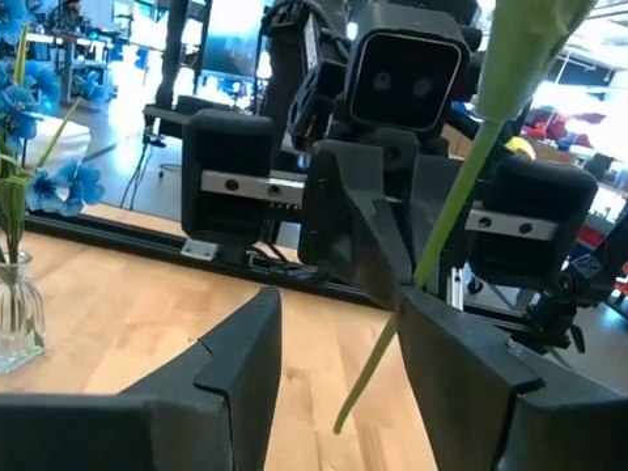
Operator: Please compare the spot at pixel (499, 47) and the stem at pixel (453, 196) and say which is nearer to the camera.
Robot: The spot at pixel (499, 47).
